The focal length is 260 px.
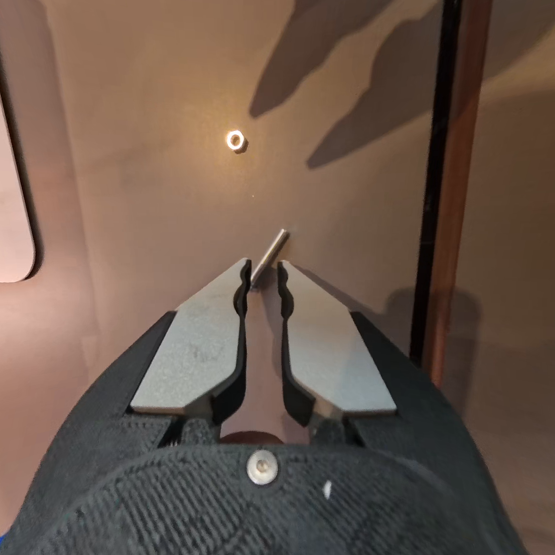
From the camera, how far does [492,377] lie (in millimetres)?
163

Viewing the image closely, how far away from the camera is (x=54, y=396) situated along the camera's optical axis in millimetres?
218

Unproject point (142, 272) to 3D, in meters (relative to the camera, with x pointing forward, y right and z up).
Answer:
(0.183, -0.098, 0.003)

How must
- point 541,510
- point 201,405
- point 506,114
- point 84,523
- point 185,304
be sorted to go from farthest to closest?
point 541,510, point 506,114, point 185,304, point 201,405, point 84,523

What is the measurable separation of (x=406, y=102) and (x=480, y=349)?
14.7 centimetres

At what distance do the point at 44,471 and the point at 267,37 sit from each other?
0.656 feet

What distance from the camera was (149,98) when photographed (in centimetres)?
16.0

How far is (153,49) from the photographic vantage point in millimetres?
155

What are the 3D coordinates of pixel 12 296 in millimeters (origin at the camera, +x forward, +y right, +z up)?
(203, -219, -16)

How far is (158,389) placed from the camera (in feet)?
0.215

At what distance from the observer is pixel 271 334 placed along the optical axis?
0.178 m

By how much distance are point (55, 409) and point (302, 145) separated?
0.297 m

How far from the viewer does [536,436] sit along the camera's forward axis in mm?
166

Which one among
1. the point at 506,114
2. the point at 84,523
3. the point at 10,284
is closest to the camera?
the point at 84,523

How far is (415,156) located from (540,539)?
0.265 m

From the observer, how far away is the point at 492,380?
0.163 metres

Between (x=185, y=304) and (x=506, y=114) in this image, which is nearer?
(x=185, y=304)

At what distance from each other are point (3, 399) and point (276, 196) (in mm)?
311

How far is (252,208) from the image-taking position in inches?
6.47

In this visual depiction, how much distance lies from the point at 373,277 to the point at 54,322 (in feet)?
0.810

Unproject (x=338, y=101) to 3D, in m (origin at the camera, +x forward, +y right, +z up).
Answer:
(0.147, 0.033, 0.096)

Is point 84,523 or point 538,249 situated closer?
point 84,523

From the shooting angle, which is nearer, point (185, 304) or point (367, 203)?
point (185, 304)
